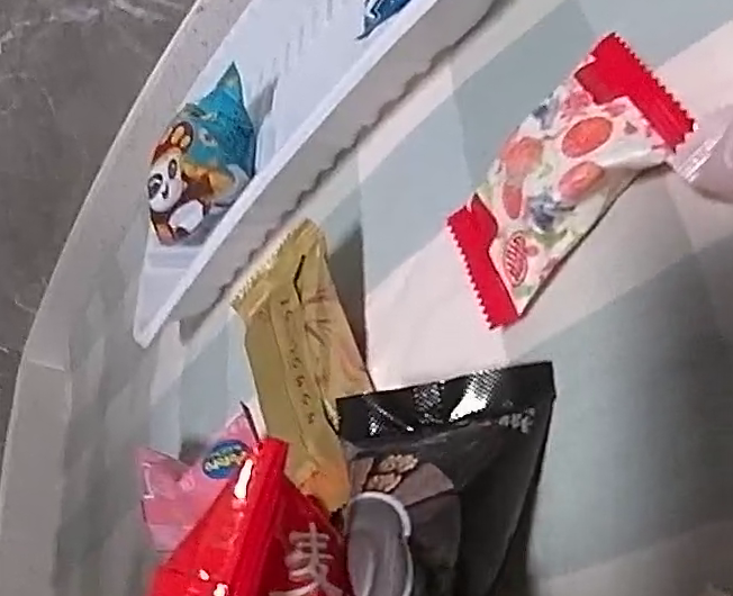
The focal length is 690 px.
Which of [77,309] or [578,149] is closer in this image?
[578,149]

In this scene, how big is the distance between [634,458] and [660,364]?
20mm

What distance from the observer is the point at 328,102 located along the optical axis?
0.799 ft

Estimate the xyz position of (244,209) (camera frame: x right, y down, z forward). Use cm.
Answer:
(-4.9, -3.7, 27.8)

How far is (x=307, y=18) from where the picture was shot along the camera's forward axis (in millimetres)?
395

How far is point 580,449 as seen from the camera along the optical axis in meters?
0.138

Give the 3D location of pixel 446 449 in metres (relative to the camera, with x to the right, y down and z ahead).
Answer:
(0.016, 0.030, 0.134)

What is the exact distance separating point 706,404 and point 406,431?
61 mm

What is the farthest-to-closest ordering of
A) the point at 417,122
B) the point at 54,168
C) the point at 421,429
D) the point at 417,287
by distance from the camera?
the point at 54,168, the point at 417,122, the point at 417,287, the point at 421,429

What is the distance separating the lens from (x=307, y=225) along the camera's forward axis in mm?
240

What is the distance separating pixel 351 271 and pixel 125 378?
297 millimetres

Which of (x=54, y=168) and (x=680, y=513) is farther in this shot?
(x=54, y=168)

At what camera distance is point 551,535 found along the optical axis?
13.7 cm

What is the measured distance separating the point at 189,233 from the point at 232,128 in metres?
0.061

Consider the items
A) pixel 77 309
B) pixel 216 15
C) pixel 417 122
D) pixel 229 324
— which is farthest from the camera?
pixel 77 309

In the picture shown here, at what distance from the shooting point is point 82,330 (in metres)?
0.664

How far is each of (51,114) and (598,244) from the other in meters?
0.464

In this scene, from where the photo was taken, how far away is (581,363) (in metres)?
0.146

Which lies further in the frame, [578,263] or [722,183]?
[578,263]

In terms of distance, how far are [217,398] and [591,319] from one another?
0.212m

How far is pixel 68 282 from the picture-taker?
0.635 metres

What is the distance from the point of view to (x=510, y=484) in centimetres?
13.5

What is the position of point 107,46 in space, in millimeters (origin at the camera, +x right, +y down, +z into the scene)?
(-181, -188, 445)
